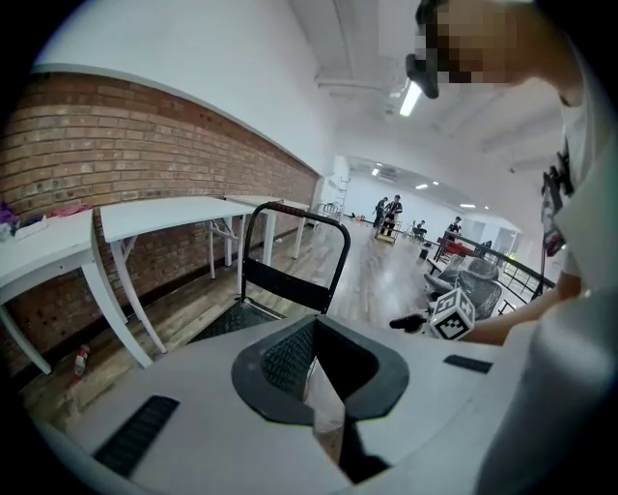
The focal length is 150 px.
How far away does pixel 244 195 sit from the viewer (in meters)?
1.464

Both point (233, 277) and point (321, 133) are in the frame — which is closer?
point (233, 277)

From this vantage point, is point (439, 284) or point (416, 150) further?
point (416, 150)

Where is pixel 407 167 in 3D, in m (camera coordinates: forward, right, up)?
(2.964, 2.373, 1.908)

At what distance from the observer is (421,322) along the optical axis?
0.929ft

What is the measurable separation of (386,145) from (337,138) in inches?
49.80

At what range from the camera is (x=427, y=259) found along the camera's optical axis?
11.835ft

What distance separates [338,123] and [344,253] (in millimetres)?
4178

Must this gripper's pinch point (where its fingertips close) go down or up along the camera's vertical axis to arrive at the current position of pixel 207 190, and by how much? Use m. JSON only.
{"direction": "up", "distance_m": 0.513}

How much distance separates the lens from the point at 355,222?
17.641 ft

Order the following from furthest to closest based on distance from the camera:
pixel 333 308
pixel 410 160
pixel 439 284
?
pixel 410 160
pixel 439 284
pixel 333 308

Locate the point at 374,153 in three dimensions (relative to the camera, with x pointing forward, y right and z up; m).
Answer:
(3.133, 1.568, 2.298)

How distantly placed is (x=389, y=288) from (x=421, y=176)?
3241mm

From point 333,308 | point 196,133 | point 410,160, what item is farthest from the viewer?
point 410,160

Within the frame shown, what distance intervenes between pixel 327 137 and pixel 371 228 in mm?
3482

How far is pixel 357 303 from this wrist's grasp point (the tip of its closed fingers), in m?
1.515

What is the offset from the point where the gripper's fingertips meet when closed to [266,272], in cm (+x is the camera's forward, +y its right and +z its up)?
(60.6, -23.0, -8.1)

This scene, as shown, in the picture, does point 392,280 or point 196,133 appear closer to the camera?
point 196,133

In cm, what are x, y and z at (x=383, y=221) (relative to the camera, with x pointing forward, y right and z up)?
(450.9, 239.5, 77.9)

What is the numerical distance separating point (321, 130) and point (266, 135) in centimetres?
174.4

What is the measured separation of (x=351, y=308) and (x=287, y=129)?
7.182ft

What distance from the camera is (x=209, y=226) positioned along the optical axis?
3.497 ft

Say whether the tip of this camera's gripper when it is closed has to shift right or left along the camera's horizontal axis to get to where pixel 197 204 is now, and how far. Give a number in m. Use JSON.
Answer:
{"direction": "left", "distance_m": 0.683}

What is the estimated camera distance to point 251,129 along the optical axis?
111.4cm

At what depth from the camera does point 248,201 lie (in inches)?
46.32

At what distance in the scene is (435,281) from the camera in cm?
164.2

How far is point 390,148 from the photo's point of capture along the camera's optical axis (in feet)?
9.730
